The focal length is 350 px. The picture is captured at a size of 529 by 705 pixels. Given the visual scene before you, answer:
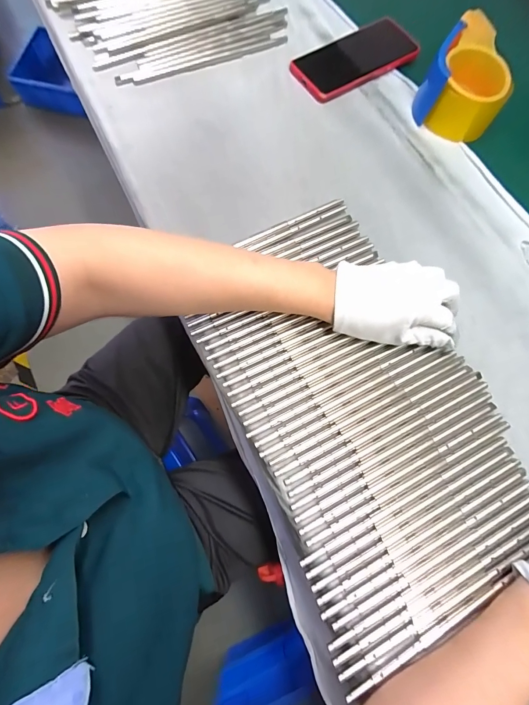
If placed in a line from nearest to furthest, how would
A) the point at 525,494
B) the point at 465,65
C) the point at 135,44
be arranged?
the point at 525,494 < the point at 465,65 < the point at 135,44

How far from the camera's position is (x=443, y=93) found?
15.47 inches

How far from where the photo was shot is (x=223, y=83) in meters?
0.446

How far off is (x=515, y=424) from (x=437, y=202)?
0.251m

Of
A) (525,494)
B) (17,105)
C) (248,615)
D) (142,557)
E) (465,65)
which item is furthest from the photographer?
(17,105)

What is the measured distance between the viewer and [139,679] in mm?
173

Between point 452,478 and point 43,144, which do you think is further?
point 43,144

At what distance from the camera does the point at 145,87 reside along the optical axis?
446 millimetres

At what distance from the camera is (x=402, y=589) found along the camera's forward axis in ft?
0.896

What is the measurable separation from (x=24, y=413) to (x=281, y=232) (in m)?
0.289

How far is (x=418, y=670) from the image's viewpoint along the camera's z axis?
249mm

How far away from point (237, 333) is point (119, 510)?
0.595 ft

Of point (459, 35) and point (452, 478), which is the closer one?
point (452, 478)

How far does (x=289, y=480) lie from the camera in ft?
0.985

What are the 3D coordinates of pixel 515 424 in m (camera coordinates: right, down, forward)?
(0.232, 0.067, 0.317)

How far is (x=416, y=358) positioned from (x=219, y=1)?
53.8cm

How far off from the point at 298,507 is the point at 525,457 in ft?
0.690

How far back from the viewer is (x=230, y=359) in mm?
333

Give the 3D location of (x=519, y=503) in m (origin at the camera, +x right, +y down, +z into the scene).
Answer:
(0.221, 0.132, 0.295)

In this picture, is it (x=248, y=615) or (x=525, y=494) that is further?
(x=248, y=615)

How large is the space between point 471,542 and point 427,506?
0.044 meters

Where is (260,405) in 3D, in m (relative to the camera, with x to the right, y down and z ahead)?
(-0.004, 0.050, 0.319)

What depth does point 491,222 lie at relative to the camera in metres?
0.382
